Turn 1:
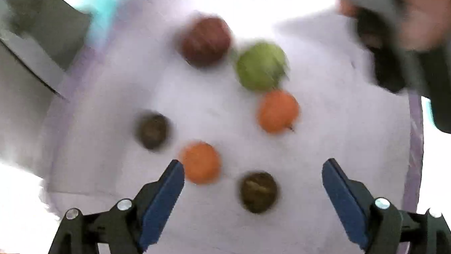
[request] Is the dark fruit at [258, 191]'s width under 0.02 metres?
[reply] no
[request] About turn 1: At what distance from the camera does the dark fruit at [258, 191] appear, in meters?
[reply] Somewhere near 0.180 metres.
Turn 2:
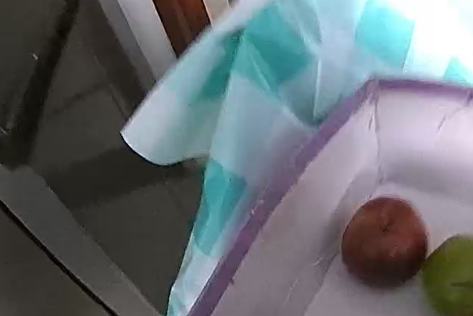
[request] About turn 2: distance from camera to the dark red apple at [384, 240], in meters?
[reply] About 0.301 metres from the camera.
